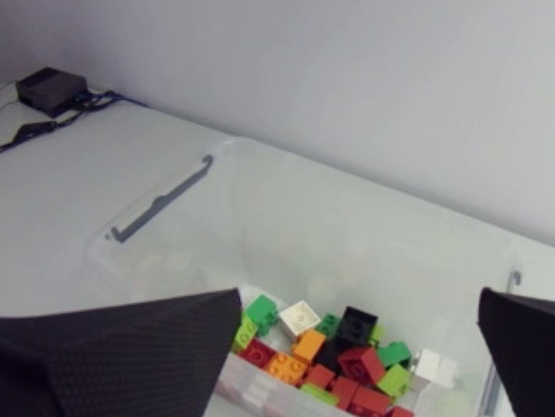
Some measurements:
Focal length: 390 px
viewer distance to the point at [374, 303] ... 14.2in.
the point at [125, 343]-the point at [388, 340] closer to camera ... The point at [125, 343].
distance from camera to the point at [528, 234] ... 20.3in.
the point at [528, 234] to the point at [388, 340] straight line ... 12.7in.
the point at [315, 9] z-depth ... 19.9in.
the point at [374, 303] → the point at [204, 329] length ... 11.8in.
